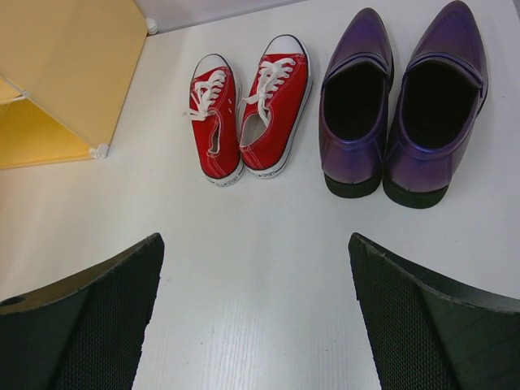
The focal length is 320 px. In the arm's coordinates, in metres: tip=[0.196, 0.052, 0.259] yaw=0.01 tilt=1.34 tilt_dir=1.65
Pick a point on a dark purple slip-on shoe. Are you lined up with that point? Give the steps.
Dark purple slip-on shoe: pixel (356, 85)
Going straight down, the gripper lands at: (323, 307)
Offset right in the picture ≈ 0.074 m
Offset up in the picture ≈ 0.246 m
Picture right, in the arm's axes = (cos(yaw), sin(yaw)) = (cos(0.01), sin(0.01)) = (1.000, 0.010)
Picture up, in the arm's axes = (-sin(yaw), cos(yaw)) = (-0.010, 1.000)
Move = offset right × picture right + offset up × picture up = 0.074 × (1.000, 0.010) + 0.246 × (-0.010, 1.000) = (0.072, 0.247) m
New position = tip + move = (0.196, 0.052) + (0.072, 0.247) = (0.268, 0.299) m
Distance to move = √(0.072² + 0.247²) = 0.257 m
Lined up (within 0.02 m)? 0.257 ≥ 0.02, so no
